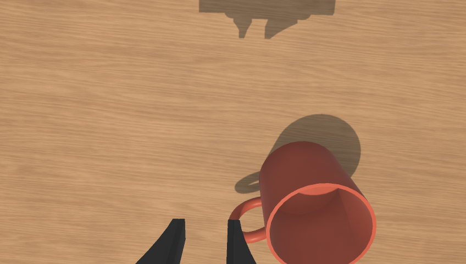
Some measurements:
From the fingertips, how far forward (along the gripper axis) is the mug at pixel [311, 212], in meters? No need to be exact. 0.19 m.
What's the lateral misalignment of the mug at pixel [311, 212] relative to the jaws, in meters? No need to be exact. 0.10 m to the right.
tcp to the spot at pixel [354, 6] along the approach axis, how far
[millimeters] 193 mm.
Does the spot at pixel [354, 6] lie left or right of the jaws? Right.
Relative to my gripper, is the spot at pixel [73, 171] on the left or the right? Left.
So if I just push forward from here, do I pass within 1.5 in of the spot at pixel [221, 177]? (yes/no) No.
